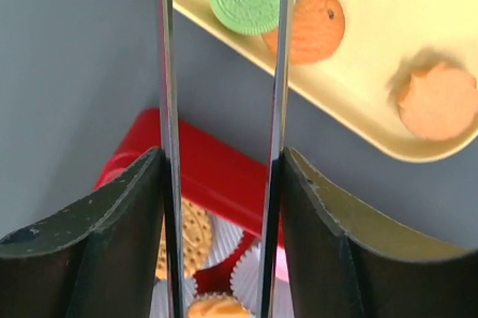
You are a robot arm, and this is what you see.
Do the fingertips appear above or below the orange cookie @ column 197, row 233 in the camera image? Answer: above
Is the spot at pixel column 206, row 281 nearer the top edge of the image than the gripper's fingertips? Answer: no
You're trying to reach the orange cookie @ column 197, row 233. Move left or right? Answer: left
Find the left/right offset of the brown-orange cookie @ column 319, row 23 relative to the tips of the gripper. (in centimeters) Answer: 5 right
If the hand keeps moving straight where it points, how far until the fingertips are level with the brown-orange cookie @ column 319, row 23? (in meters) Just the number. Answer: 0.09
